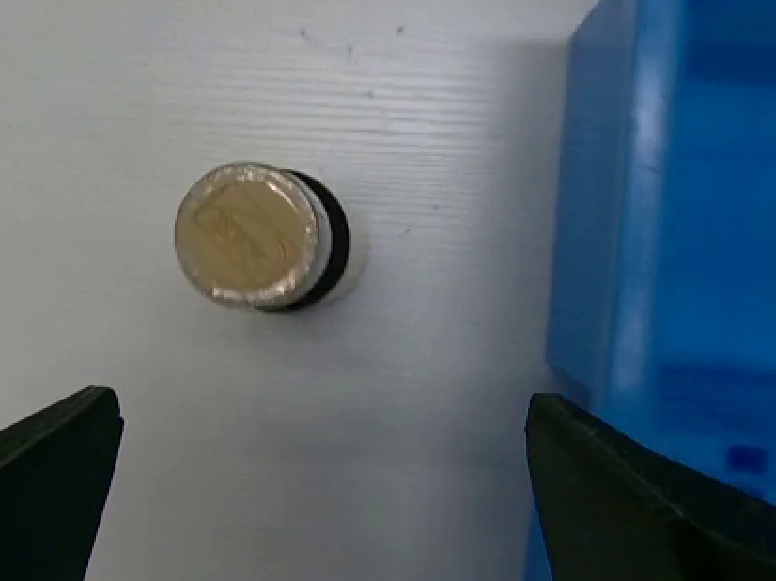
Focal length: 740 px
The depth of the blue bin at (758,224) is 28.1 cm.
The sideways correction needed to align the end effector with the blue bin at (758,224) is 16.3 cm right.
